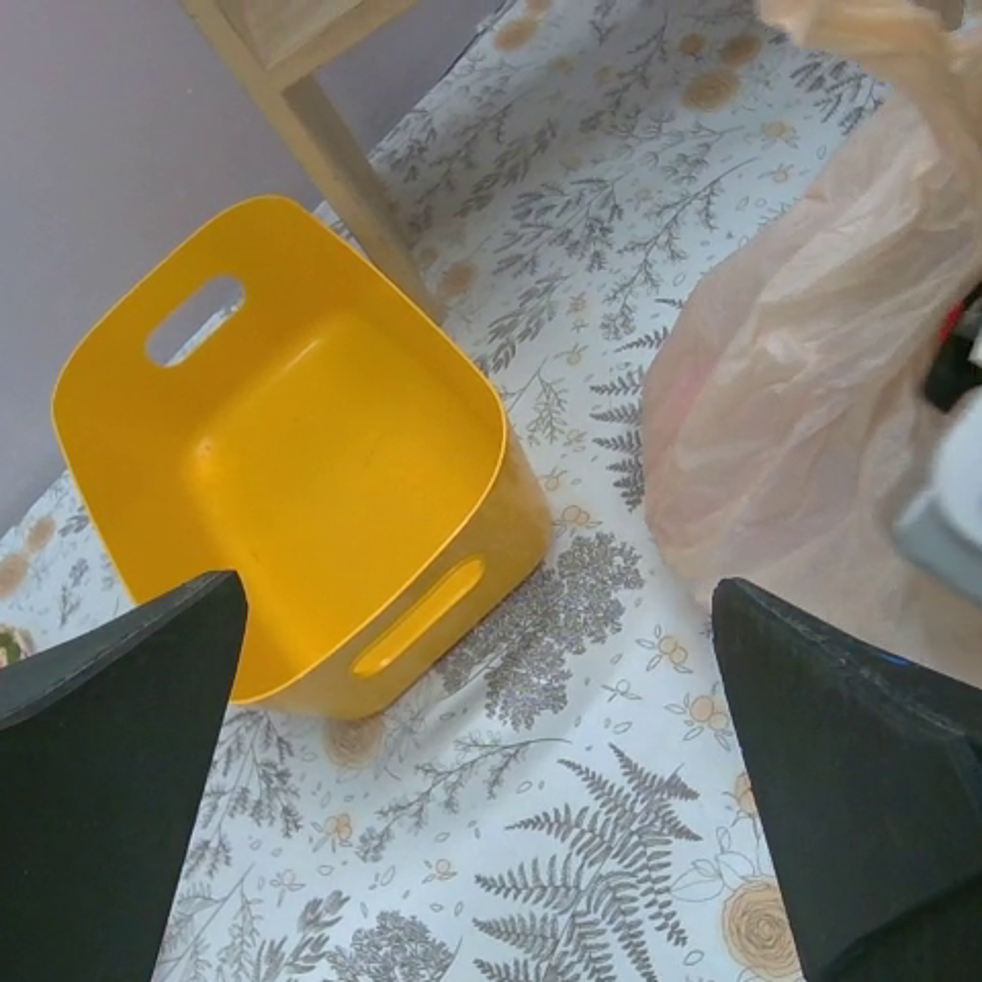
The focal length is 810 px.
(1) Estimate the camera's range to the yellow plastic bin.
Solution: 52.3 cm.
